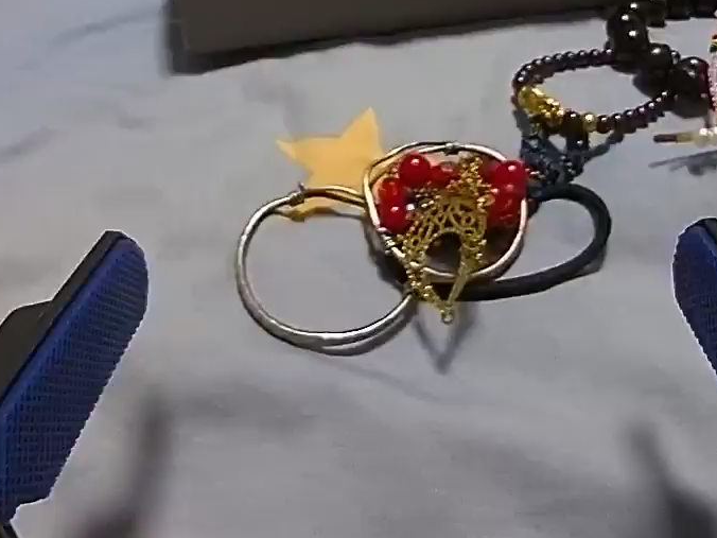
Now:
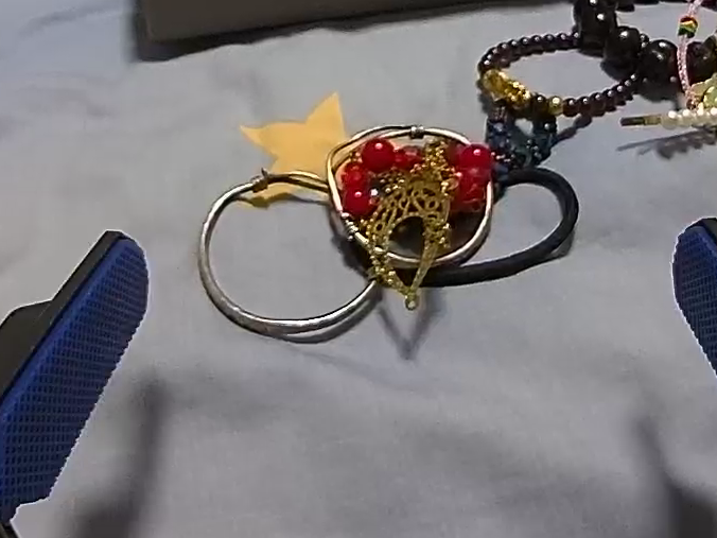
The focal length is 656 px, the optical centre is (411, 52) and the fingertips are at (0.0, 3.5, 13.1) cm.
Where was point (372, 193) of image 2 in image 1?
[409, 208]
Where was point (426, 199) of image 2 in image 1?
[462, 215]
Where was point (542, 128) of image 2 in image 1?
[575, 145]
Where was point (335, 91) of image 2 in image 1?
[370, 106]
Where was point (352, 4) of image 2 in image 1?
[387, 19]
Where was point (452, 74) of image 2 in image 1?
[486, 90]
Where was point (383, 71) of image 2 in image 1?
[418, 86]
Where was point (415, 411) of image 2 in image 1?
[450, 423]
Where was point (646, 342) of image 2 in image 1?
[675, 356]
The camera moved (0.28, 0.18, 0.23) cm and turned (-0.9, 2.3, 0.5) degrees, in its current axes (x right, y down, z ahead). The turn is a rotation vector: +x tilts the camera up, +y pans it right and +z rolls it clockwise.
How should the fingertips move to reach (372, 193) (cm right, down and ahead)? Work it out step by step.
Match in image 1: (409, 208)
Lens distortion: small
Without the rotation = (409, 208) rotated by (0.9, -2.3, -0.5) degrees = (384, 197)
Parallax in x = 384 - 372 = 12 px
Pixels from centre = 384 - 411 = -27 px
Depth = (focal length · move right - pixels from centre · move ahead) / parallax = (656 · 0.28 - (-27) · 0.23) / 12 = (183.68 - (-6.21)) / 12 = 189.89 / 12 = 15.8 cm
Right of the camera = (x - centre x) · depth / focal length = (372 - 411) · 15.8 / 656 = -0.9 cm
Down from the camera = (y - centre y) · depth / focal length = (193 - 52) · 15.8 / 656 = 3.4 cm
From the fingertips = (right, down, depth) - fingertips = (-0.9, 3.4, 15.8) - (0.0, 3.5, 13.1) = (-0.9, -0.1, 2.7) cm
Between the fingers? no
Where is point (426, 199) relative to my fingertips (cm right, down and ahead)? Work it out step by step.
Match in image 1: (462, 215)
Lens distortion: small
Without the rotation = (462, 215) rotated by (0.9, -2.3, -0.5) degrees = (437, 203)
Parallax in x = 437 - 426 = 11 px
Pixels from centre = 437 - 411 = 26 px
Depth = (focal length · move right - pixels from centre · move ahead) / parallax = (656 · 0.28 - 26 · 0.23) / 11 = (183.68 - 5.98) / 11 = 177.7 / 11 = 16.2 cm
Right of the camera = (x - centre x) · depth / focal length = (426 - 411) · 16.2 / 656 = 0.4 cm
Down from the camera = (y - centre y) · depth / focal length = (199 - 52) · 16.2 / 656 = 3.6 cm
From the fingertips = (right, down, depth) - fingertips = (0.4, 3.6, 16.2) - (0.0, 3.5, 13.1) = (0.4, 0.1, 3.1) cm
Between the fingers? no
